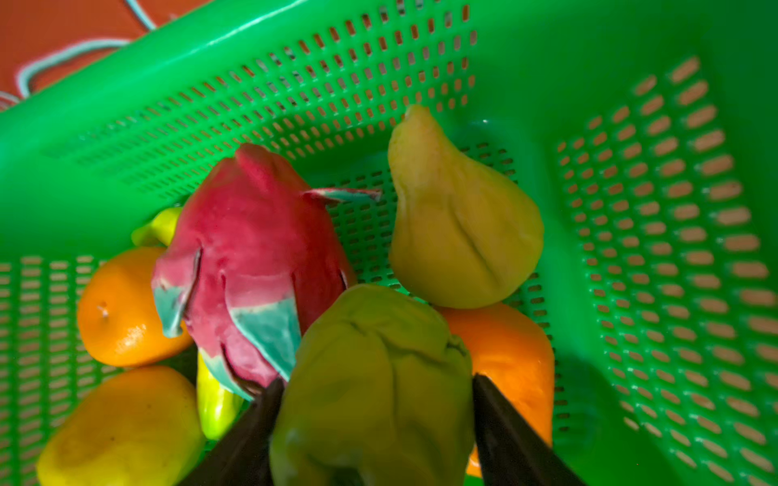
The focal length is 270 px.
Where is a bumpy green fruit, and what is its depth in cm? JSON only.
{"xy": [370, 357], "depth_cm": 7.0}
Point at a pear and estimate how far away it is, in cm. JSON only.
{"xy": [459, 222], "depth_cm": 10.9}
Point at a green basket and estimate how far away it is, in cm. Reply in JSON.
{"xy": [631, 210], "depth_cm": 11.4}
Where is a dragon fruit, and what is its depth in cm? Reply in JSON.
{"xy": [252, 252], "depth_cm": 11.2}
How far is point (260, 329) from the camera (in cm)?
11.0
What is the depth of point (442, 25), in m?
0.116
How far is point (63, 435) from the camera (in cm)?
14.8
